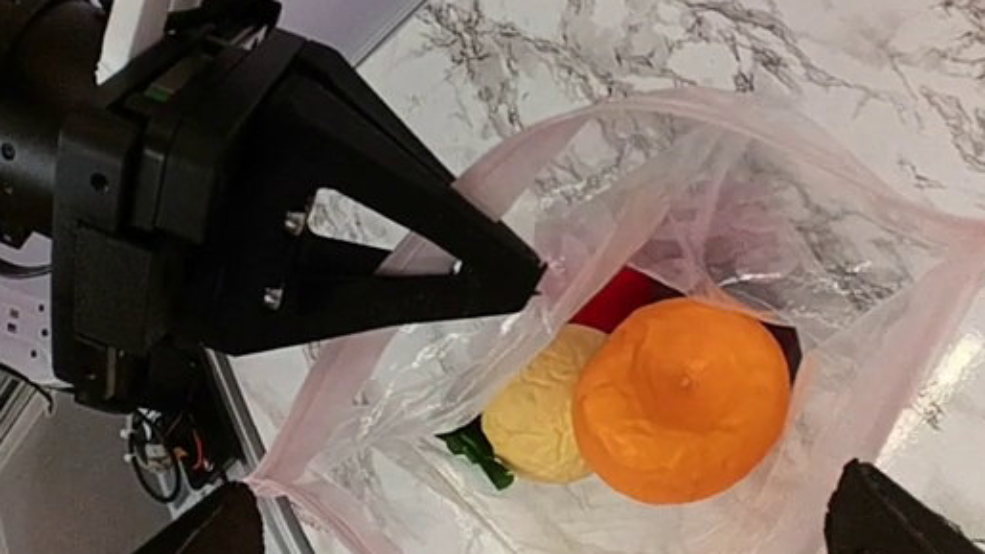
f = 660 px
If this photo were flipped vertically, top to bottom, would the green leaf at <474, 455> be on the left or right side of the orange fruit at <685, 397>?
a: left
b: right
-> a
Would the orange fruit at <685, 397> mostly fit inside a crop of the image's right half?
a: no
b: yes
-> b
